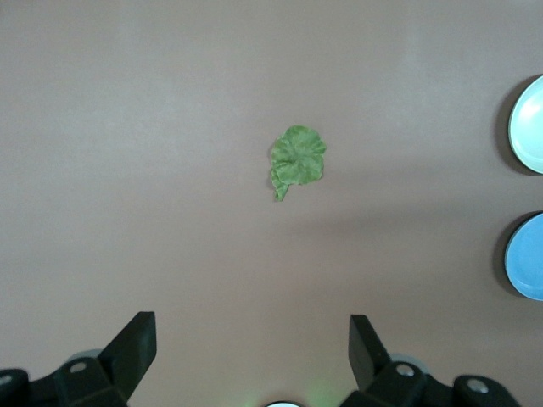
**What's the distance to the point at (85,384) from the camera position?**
9.7 centimeters.

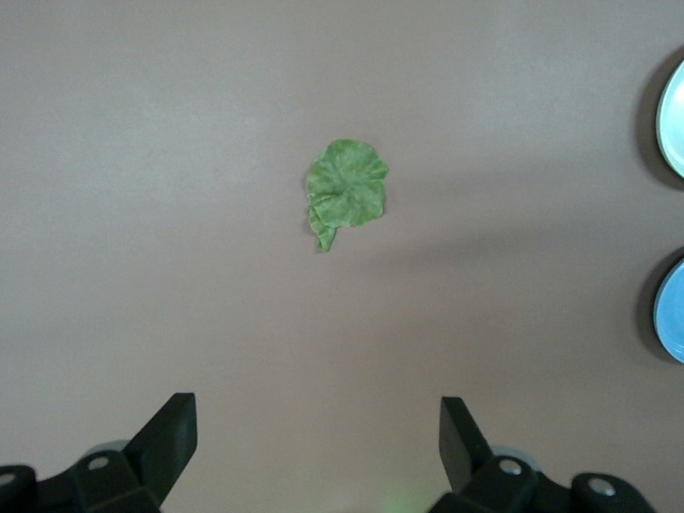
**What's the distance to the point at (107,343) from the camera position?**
58.1 centimeters.

